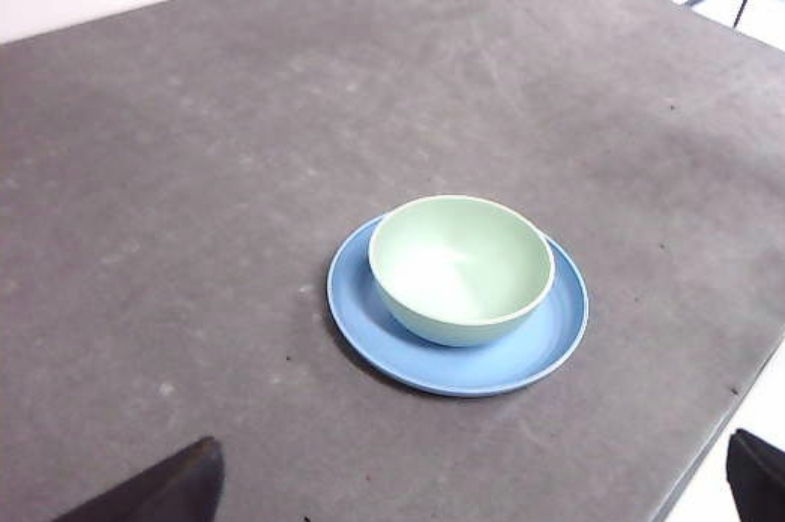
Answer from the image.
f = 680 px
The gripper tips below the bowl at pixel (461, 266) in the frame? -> Yes.
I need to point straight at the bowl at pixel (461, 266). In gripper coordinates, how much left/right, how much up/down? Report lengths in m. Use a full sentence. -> To center the bowl at pixel (461, 266) on the tool axis, the gripper moves 0.015 m left and 0.108 m down.
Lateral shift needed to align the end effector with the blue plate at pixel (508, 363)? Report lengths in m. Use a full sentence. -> The TCP must translate sideways to align with the blue plate at pixel (508, 363), by 0.021 m right.
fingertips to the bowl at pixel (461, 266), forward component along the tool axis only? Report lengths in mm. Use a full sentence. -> The forward offset of the bowl at pixel (461, 266) from the gripper's fingertips along the approach axis is 429 mm.
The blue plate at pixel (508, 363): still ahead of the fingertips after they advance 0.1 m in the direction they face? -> Yes
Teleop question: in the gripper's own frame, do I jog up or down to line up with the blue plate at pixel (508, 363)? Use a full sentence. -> For pointing at the blue plate at pixel (508, 363), the required vertical shift in the gripper's own frame is down.
